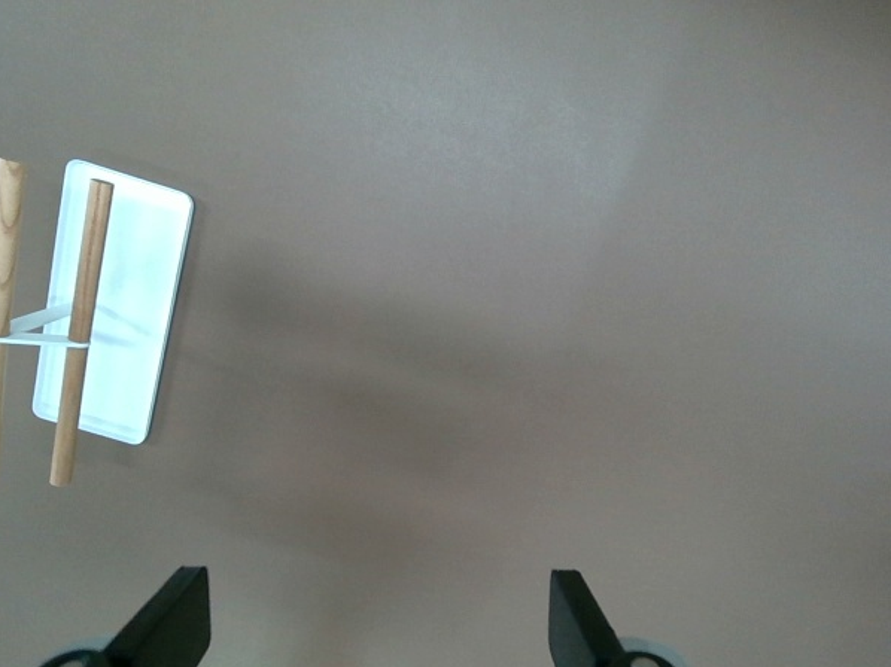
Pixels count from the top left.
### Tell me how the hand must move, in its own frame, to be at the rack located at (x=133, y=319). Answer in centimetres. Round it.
left 24 centimetres, up 7 centimetres, forward 35 centimetres

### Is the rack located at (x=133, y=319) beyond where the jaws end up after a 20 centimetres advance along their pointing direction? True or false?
true

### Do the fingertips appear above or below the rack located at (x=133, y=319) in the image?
below

